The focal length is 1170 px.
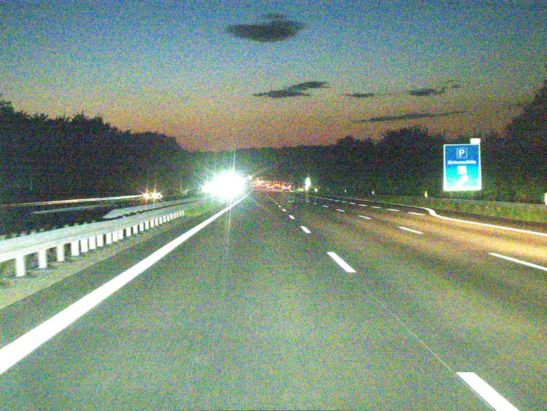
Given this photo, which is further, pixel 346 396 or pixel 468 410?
pixel 346 396

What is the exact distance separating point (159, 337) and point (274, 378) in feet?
8.95

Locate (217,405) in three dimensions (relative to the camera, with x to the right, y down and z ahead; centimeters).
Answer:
(-39, 139, 819)

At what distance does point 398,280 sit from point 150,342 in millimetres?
8328

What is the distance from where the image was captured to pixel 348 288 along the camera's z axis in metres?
17.6

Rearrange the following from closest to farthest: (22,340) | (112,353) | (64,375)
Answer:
(64,375) < (112,353) < (22,340)

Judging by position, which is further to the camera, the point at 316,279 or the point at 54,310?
the point at 316,279

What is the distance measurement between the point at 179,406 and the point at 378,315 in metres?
6.12

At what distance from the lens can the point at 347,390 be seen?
8845 mm

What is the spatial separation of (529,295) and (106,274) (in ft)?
24.2

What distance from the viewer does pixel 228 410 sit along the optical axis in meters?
8.11

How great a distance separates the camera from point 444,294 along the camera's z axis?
1697 centimetres

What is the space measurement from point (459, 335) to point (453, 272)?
8831 mm

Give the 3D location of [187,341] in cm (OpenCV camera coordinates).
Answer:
(-86, 134, 1165)

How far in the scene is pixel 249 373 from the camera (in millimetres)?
9687

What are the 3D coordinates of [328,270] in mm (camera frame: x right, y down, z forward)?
(991, 1177, 21311)

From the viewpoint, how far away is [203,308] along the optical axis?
14730mm

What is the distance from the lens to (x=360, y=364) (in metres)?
10.1

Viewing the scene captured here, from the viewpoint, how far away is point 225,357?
1051cm

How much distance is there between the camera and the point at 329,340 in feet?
38.7

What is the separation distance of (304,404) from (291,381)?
101 cm

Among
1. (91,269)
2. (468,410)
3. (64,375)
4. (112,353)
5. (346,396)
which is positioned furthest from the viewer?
(91,269)

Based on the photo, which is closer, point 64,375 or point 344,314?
point 64,375
